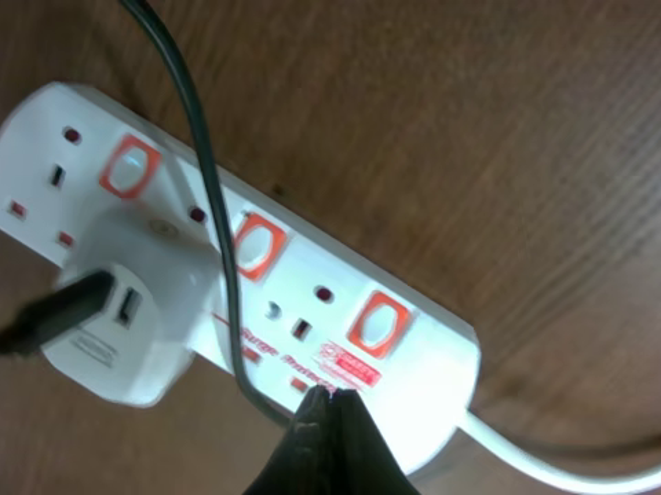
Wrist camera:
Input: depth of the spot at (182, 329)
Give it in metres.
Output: ~0.147 metres
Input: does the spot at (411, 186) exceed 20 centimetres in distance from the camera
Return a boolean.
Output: False
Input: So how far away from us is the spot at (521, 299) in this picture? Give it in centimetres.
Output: ~17.8 centimetres
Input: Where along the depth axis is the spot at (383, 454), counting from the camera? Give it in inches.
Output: ~2.5 inches
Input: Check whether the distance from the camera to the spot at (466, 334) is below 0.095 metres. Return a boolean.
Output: False
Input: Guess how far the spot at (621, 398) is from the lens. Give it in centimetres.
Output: ~18.2 centimetres
